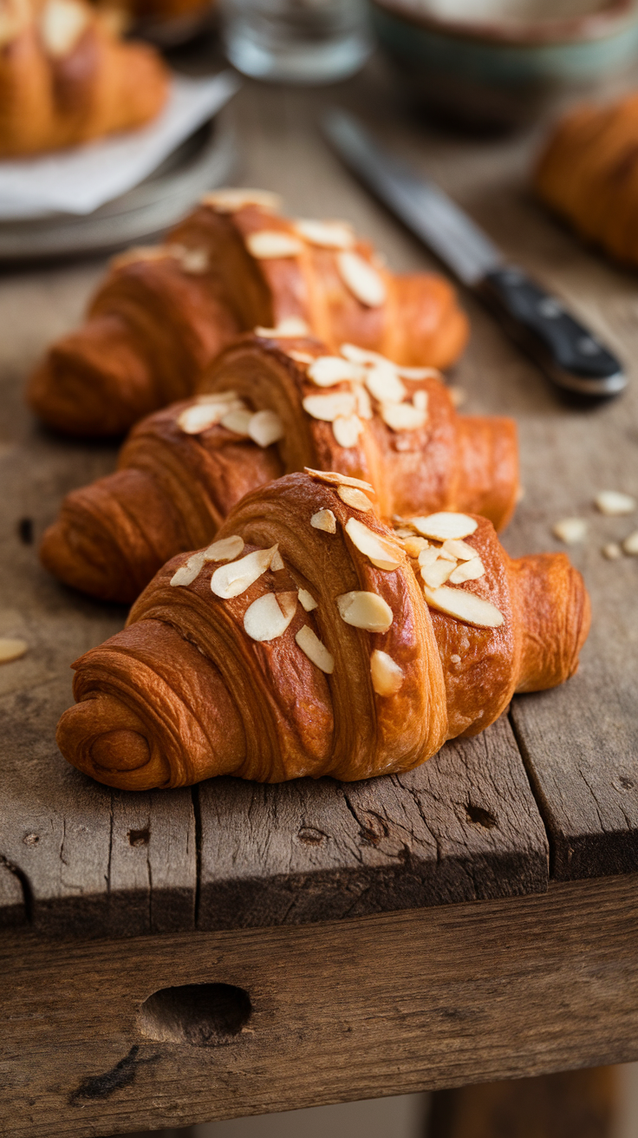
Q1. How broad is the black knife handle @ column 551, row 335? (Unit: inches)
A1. 0.8 inches

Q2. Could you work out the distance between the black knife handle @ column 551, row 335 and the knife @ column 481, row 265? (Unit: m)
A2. 0.068 meters

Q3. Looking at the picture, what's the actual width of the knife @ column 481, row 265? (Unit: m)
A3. 0.019 meters

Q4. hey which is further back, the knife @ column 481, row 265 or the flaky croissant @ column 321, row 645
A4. The knife

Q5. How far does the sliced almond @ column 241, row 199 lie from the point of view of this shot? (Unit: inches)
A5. 23.0 inches

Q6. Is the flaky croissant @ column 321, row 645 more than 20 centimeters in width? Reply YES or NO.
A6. NO

